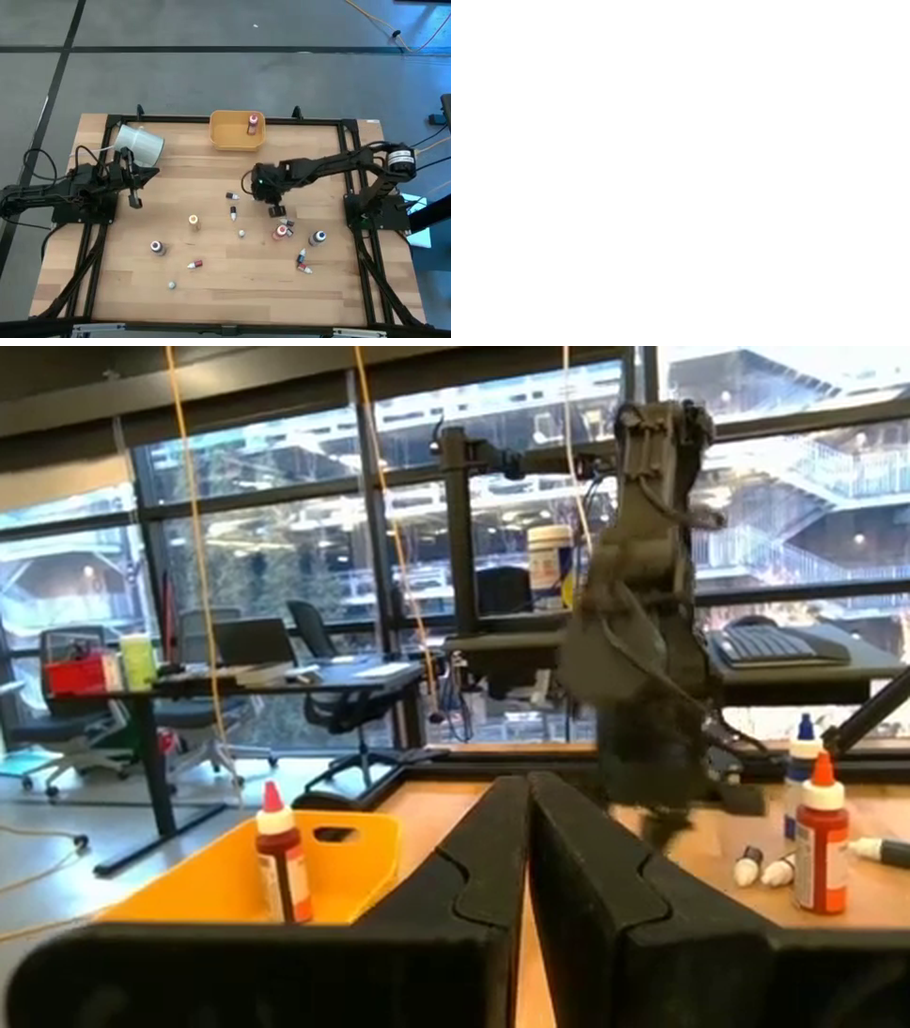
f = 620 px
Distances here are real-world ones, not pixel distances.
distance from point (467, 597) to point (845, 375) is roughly 8.7 feet
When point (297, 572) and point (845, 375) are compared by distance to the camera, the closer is point (845, 375).
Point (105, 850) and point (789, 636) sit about 10.0 feet from each other.
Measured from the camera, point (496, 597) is 4.9 feet away.
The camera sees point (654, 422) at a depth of 1.8 feet.
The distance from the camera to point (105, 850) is 9.6 feet.
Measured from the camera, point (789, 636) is 3.9 feet away.
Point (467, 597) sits 3.9 feet from the camera.
